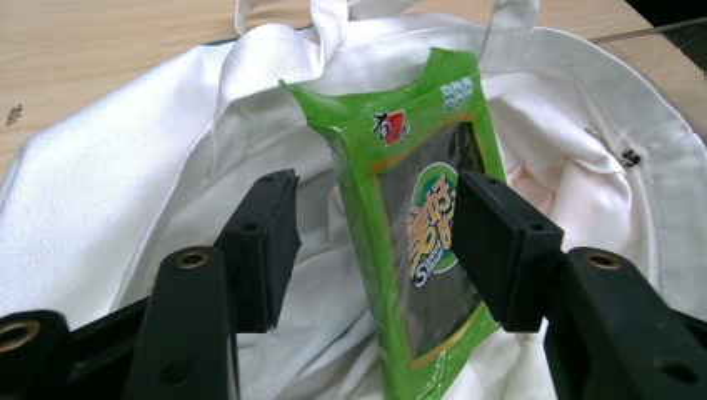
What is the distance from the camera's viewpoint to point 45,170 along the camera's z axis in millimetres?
119

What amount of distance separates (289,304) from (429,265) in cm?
7.3

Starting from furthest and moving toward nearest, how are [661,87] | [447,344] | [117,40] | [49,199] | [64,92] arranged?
1. [661,87]
2. [117,40]
3. [64,92]
4. [447,344]
5. [49,199]

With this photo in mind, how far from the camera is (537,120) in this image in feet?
0.734

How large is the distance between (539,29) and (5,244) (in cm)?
24.7

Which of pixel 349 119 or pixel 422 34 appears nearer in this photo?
pixel 349 119

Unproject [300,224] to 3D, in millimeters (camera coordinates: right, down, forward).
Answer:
(-30, 14, 206)

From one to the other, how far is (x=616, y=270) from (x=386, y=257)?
82 millimetres

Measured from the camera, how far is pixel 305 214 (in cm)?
20.6

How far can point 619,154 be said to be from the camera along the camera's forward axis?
0.215m

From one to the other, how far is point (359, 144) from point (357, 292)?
88mm

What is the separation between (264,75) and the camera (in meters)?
0.129

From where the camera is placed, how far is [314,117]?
124 millimetres

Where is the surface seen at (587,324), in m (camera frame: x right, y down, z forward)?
(0.040, 0.021, 0.061)

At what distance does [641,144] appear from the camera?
206 mm

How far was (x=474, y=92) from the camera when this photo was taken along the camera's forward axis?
0.175 m

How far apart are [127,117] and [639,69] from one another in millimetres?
522

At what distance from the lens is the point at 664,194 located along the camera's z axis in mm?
193

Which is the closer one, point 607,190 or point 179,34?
point 607,190

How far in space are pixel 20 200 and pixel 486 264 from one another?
14.2 cm

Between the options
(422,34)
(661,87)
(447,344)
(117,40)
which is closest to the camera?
(447,344)

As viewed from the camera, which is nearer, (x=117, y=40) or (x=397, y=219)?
(x=397, y=219)

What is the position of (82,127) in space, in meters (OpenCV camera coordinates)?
(-0.096, -0.026, 0.127)
